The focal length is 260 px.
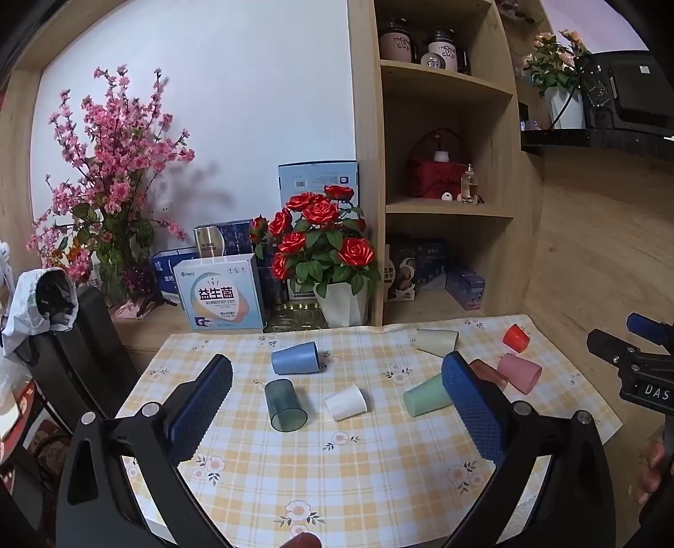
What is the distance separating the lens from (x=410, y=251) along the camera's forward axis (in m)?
0.864

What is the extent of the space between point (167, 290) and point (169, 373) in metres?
0.522

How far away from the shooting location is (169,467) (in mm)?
45

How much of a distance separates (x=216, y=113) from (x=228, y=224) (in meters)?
0.471

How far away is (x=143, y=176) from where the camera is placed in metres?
0.815

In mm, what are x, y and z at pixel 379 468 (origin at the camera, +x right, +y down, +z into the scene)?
(75, 316, 347)

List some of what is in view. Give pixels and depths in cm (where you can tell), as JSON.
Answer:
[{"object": "dark chair", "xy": [80, 354]}, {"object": "white cup", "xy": [346, 402], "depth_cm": 44.0}, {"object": "pink cup", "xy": [520, 372], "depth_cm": 44.5}, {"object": "clear teal cup", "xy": [286, 404]}, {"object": "pink blossom arrangement", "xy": [105, 189]}, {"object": "blue cup", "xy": [294, 358], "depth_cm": 55.4}]

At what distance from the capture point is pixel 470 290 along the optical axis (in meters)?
0.812

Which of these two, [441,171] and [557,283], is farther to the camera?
[441,171]

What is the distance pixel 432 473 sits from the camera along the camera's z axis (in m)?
0.322

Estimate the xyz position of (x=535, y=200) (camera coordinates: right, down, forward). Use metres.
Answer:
(0.613, -0.245, 0.591)

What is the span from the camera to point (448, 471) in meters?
0.318

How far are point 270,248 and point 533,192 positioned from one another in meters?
0.866

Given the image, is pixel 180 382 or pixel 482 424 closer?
pixel 482 424

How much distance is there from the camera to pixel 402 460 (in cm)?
35.6

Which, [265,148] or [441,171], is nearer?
[441,171]

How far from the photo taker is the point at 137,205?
0.752m

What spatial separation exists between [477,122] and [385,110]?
0.338 meters
